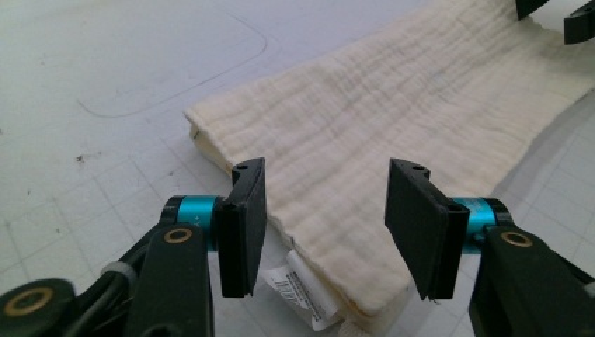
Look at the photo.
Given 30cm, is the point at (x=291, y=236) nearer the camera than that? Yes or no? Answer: yes
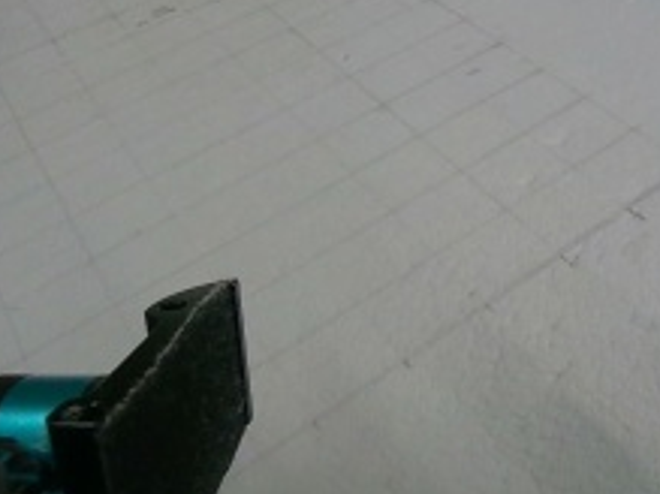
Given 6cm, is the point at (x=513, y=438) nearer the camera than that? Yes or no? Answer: no
